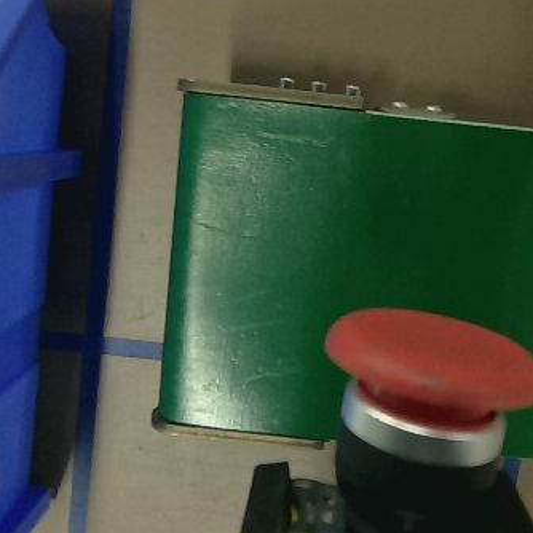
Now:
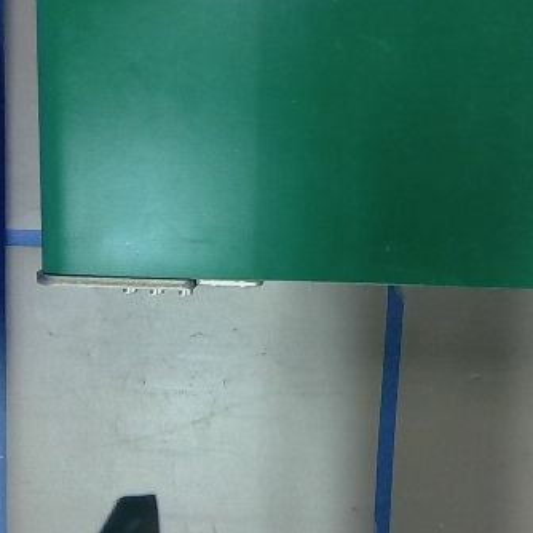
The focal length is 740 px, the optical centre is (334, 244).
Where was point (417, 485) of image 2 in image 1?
out of view
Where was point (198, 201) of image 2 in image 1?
hidden
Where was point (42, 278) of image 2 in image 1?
[157, 422]
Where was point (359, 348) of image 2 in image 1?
hidden
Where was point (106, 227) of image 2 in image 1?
[234, 378]
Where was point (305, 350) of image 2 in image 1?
hidden
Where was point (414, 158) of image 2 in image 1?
out of view
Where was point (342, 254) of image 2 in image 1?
hidden
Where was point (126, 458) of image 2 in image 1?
out of view
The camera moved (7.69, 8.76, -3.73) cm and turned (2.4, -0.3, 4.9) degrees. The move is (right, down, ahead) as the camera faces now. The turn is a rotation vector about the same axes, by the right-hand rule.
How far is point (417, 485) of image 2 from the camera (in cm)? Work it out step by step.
Same point in image 1: out of view, so can't triangulate
Depth: about 46.2 cm
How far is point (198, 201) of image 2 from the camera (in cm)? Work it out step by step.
Same point in image 1: hidden, so can't triangulate
Depth: about 37.2 cm
